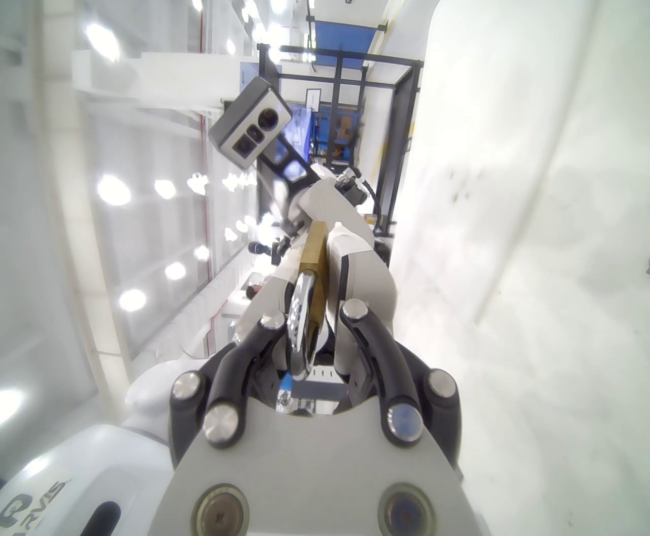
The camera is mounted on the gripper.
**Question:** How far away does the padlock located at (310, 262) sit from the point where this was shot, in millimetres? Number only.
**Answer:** 101

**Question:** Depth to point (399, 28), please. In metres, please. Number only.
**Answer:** 2.565

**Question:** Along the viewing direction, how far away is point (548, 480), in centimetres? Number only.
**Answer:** 14.5

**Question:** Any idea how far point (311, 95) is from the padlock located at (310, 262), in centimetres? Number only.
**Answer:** 401.4

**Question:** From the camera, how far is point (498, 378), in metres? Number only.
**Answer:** 0.208

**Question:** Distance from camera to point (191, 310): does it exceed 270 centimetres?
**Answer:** Yes

